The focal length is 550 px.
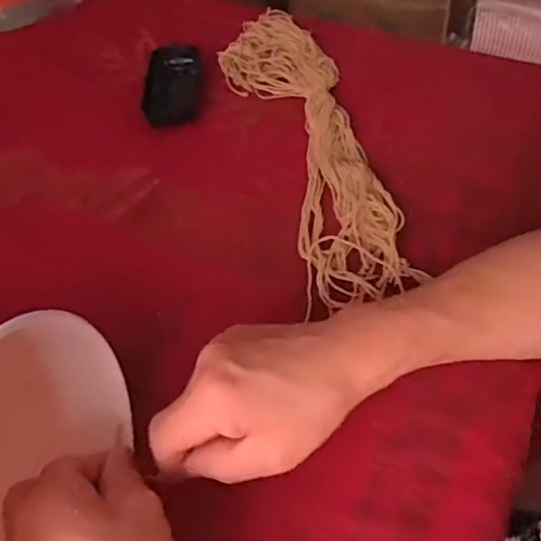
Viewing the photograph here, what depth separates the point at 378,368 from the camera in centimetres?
29.5

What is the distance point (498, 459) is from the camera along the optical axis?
0.328 metres

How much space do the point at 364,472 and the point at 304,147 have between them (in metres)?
0.287

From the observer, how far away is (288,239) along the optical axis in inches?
17.40

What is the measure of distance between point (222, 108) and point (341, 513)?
39.4cm

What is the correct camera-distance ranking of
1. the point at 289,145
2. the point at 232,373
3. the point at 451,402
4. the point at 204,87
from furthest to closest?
1. the point at 204,87
2. the point at 289,145
3. the point at 451,402
4. the point at 232,373

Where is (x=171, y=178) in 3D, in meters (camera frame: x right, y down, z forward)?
(-0.089, -0.084, 0.501)

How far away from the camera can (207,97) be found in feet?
1.857

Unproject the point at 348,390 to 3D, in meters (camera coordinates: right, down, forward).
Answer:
(0.041, 0.062, 0.293)

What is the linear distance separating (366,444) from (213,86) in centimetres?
39.5

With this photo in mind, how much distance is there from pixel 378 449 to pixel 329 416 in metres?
0.068

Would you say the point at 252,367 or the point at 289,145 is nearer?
the point at 252,367

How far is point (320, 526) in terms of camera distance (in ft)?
1.049

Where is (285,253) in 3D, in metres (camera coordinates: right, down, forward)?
(0.013, -0.014, 0.437)

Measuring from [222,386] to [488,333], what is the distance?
0.501 ft

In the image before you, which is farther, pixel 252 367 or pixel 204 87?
pixel 204 87

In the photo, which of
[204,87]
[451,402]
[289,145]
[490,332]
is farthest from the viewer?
[204,87]

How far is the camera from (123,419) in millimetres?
338

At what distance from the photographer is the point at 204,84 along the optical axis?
571mm

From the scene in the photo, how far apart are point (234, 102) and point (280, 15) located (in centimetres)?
12.9

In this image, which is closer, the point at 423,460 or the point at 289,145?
the point at 423,460

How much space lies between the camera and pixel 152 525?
27.1 centimetres

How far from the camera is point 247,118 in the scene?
1.764ft
